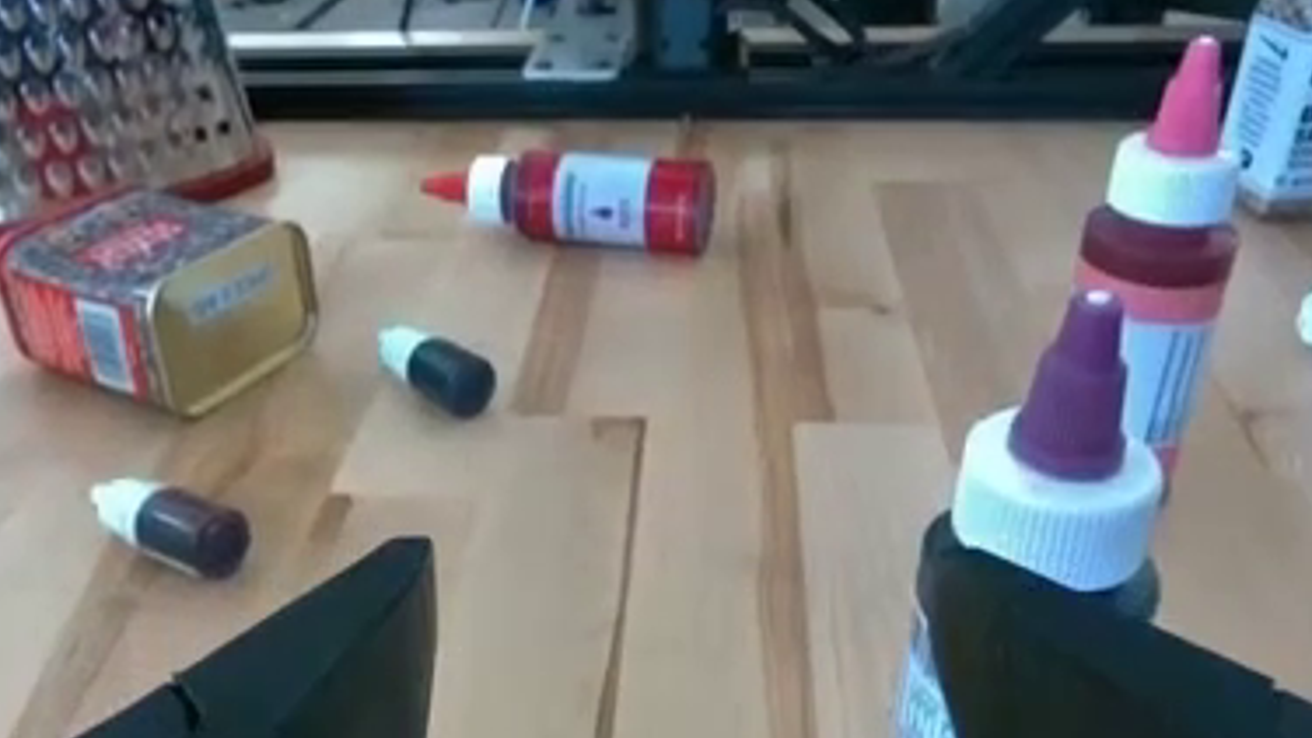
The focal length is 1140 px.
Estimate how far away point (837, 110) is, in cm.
57.1
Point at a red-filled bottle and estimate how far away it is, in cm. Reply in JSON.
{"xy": [1159, 243], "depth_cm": 26.4}
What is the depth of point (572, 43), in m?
0.590
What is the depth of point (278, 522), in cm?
31.1
